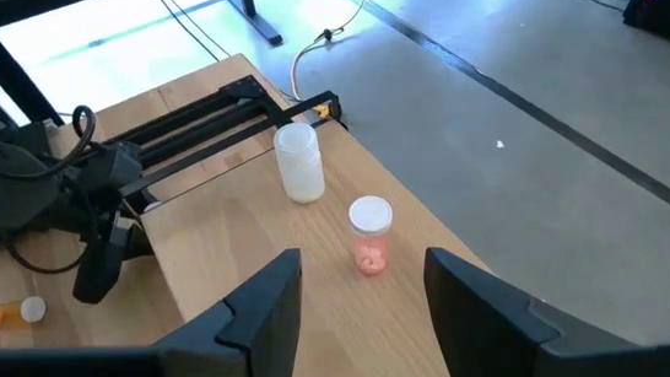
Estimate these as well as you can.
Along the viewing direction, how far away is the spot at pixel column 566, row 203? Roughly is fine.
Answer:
59in.
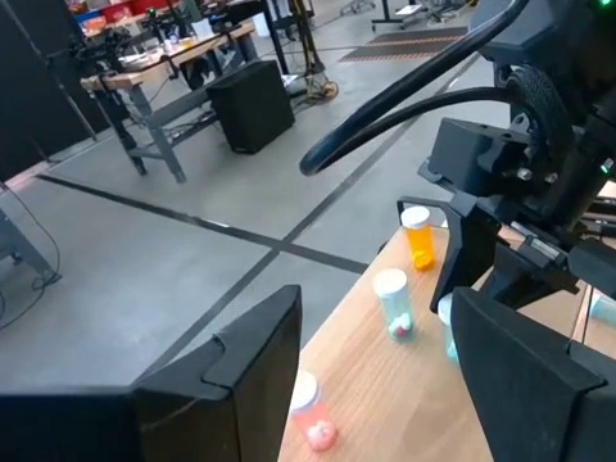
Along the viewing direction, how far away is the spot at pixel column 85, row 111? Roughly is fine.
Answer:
187in.
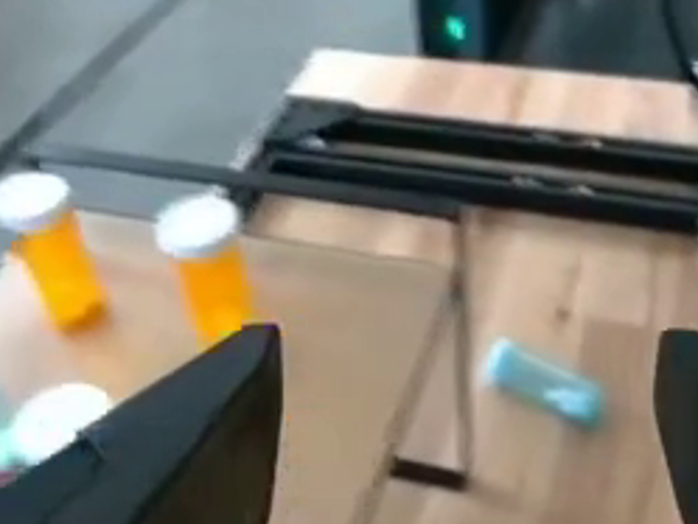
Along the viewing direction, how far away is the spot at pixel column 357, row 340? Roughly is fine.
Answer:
14in.
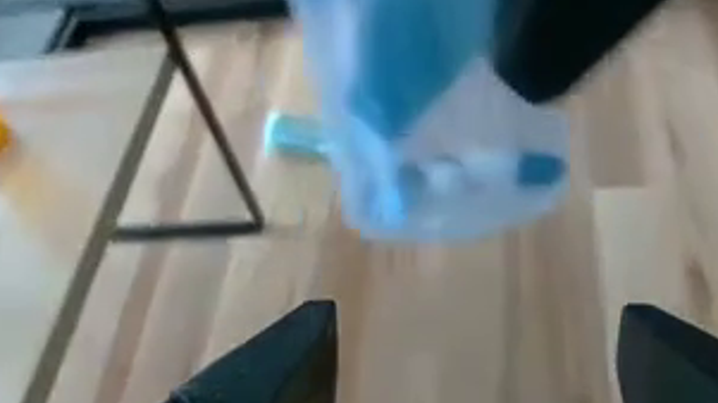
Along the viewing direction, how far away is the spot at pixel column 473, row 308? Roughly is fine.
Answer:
17in.
